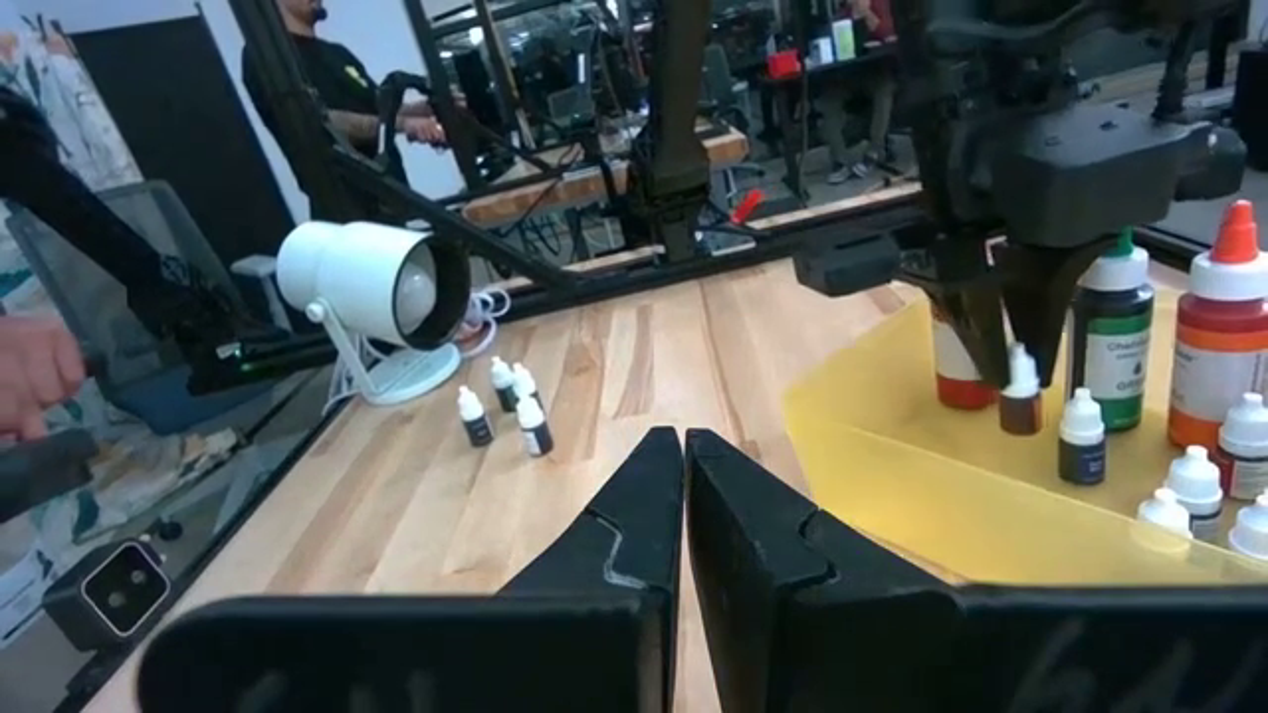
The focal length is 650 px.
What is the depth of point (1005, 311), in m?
0.325
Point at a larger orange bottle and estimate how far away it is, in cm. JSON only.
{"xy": [1221, 317], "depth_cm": 27.8}
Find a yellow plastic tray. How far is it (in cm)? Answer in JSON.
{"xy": [940, 484], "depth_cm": 26.2}
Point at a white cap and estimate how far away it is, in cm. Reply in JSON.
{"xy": [1160, 506], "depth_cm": 23.4}
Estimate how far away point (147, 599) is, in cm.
38.9
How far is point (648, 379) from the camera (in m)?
0.536
